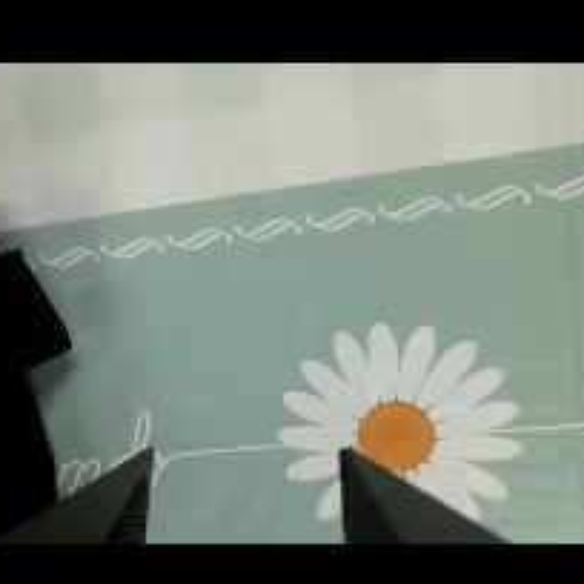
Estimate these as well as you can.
### i need the depth for the surface at column 141, row 459
176 mm

### Would you say the surface at column 382, row 344 sits under 270 mm away from the camera?
no

### Compute the depth of the surface at column 339, row 422 in camera coordinates.
348 mm

### Would the surface at column 90, row 173 be more than 800 mm from the camera in this shot?
no

### how far away is the surface at column 356, row 313 from the camera in this shot
337 mm

### Estimate the camera's range to the surface at column 130, row 133.
329 mm

